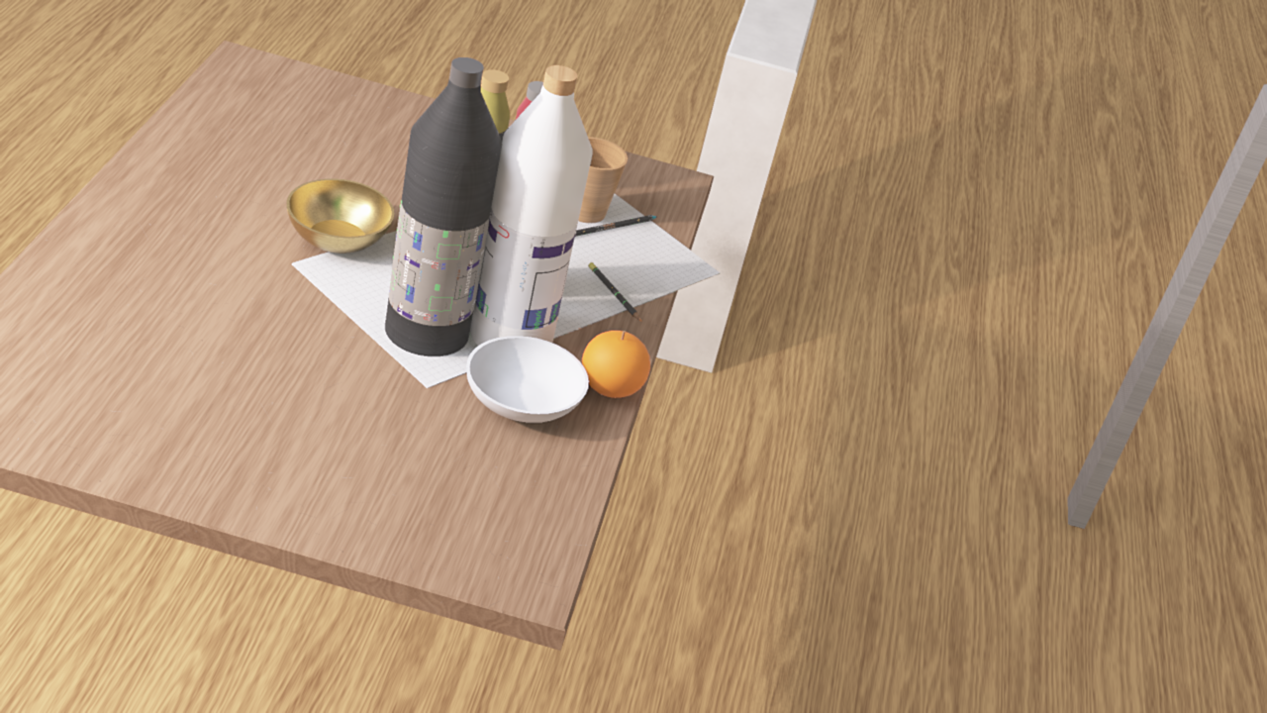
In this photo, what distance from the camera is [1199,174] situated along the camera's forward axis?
4369 millimetres

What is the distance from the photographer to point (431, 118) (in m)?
1.566

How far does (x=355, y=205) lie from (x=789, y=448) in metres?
1.441

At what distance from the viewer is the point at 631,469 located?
2985 millimetres

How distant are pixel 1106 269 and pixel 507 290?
99.57 inches

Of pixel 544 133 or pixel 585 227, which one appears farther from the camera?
pixel 585 227

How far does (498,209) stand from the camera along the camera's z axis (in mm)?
1637

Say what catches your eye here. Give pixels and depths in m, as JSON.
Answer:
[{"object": "pencil", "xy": [614, 290], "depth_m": 1.848}, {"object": "bottle", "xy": [534, 216], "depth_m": 1.618}]

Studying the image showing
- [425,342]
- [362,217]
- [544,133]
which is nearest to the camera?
[544,133]

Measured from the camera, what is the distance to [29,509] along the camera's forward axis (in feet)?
8.610

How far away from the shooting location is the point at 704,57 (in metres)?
4.341

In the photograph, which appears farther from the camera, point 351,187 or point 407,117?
point 407,117

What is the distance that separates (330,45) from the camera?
400.3 cm

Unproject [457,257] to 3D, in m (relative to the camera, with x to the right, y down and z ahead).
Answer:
(-0.172, -0.096, 1.632)

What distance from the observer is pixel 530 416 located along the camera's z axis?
63.49 inches

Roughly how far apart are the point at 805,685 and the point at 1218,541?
0.987 m

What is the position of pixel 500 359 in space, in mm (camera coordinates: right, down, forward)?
(-135, 4, 1697)

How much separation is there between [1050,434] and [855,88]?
137.8 cm
